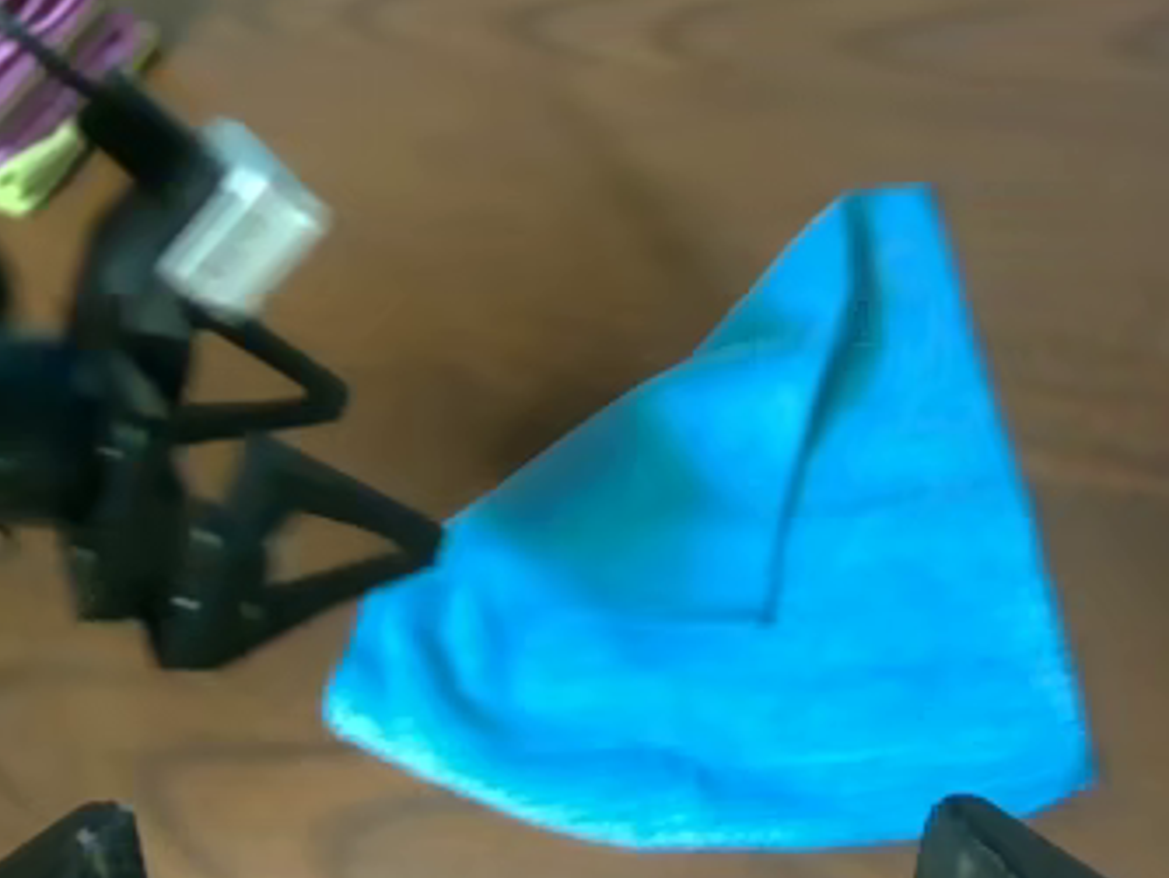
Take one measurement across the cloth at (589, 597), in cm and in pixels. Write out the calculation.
Physical size: about 29.1 cm
Edges: (341, 664), (1017, 482)
Apparent size = sqrt((1017 - 341)^2 + (664 - 482)^2) = 700 px
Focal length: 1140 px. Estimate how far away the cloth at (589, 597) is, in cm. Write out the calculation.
Depth = focal length * physical size / apparent size = 1140 * 29.1 / 700 = 47.4 cm
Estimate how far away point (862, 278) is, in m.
0.52
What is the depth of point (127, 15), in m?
0.72
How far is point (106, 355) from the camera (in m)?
0.30
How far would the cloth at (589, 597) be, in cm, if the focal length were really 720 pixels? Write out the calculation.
Depth = focal length * physical size / apparent size = 720 * 29.1 / 700 = 29.9 cm
